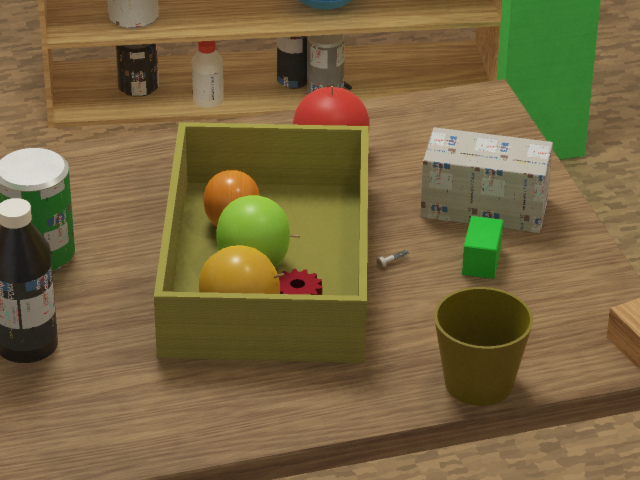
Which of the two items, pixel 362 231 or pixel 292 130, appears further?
pixel 292 130

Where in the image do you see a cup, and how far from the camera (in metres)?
(481,327), 1.969 metres

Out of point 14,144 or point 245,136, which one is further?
point 14,144

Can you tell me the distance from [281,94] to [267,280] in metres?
1.755

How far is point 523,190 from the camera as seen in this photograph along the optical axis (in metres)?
2.133

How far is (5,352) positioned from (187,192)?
32.0 centimetres

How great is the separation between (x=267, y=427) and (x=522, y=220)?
0.405 meters

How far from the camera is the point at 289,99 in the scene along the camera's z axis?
3699 mm

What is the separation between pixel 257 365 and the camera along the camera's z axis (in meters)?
1.983

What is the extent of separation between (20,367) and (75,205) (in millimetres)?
269

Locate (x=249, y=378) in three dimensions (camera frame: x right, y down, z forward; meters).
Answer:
(-0.067, 0.131, 1.967)

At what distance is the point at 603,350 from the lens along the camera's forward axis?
2.006 m

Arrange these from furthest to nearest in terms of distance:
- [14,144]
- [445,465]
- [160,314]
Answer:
[14,144] > [445,465] > [160,314]

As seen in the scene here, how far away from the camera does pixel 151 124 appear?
3.646 metres

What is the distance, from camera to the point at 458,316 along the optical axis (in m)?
1.957

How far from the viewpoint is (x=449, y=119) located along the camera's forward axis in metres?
2.336

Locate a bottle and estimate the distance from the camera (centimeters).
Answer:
[25,287], 193.0 centimeters

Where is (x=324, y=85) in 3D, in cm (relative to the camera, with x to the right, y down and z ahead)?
(0.8, -27.3, 366.2)

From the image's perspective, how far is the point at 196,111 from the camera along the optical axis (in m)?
3.664
